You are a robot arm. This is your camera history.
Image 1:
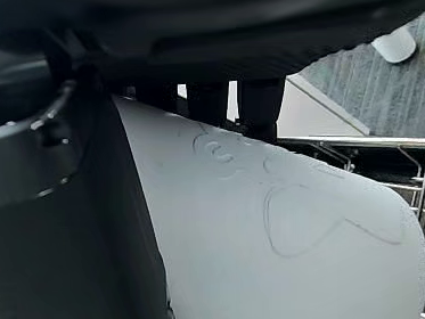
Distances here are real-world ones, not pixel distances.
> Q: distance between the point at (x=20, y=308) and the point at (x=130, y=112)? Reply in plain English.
The vector from the point at (x=20, y=308) to the point at (x=130, y=112) has a length of 0.060 m.
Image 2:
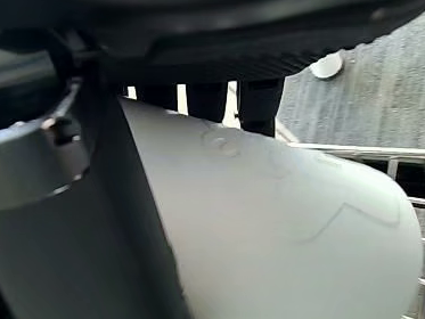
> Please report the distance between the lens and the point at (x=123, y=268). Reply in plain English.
In camera coordinates, the point at (x=123, y=268) has a depth of 0.068 m.
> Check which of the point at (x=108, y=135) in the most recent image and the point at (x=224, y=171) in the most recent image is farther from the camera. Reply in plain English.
Given the point at (x=108, y=135) in the most recent image and the point at (x=224, y=171) in the most recent image, the farther one from the lens is the point at (x=224, y=171) in the most recent image.
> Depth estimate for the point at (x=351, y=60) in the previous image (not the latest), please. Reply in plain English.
The point at (x=351, y=60) in the previous image (not the latest) lies at roughly 0.817 m from the camera.
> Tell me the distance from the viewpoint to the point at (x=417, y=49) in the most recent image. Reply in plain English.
Looking through the camera, the point at (x=417, y=49) in the most recent image is about 0.744 m away.
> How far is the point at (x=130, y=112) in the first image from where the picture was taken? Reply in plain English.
The z-distance from the camera to the point at (x=130, y=112) in the first image is 0.101 m.
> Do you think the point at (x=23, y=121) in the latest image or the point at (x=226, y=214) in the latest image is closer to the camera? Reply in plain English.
Of the point at (x=23, y=121) in the latest image and the point at (x=226, y=214) in the latest image, the camera is closer to the point at (x=23, y=121) in the latest image.
